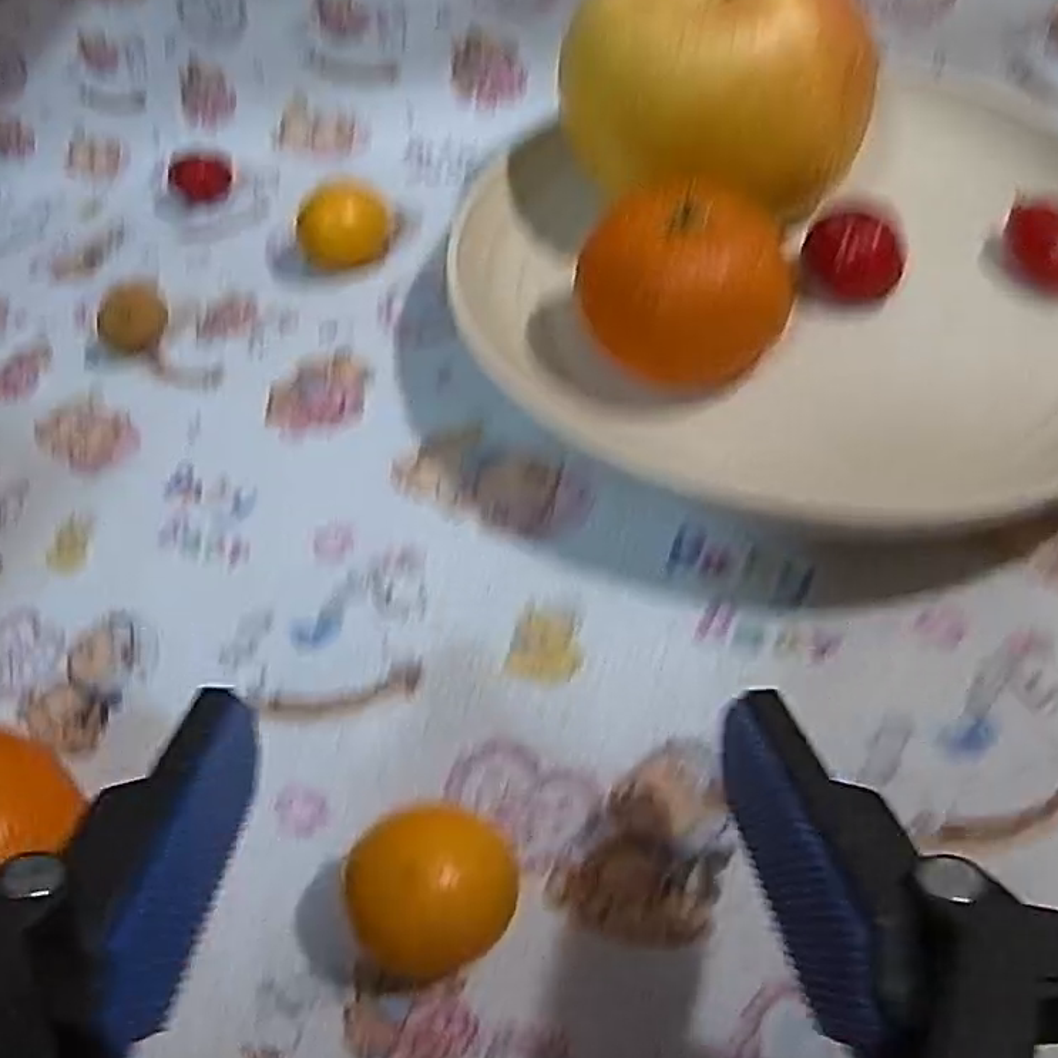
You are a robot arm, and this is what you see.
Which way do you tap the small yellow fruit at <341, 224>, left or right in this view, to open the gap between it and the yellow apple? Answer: left
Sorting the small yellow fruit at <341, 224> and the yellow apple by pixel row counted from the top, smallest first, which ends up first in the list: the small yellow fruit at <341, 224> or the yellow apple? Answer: the yellow apple
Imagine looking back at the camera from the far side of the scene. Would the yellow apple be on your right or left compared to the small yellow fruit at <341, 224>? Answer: left
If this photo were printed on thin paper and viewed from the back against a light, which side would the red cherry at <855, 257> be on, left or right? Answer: left
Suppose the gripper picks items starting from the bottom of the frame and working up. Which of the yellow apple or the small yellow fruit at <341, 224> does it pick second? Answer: the yellow apple
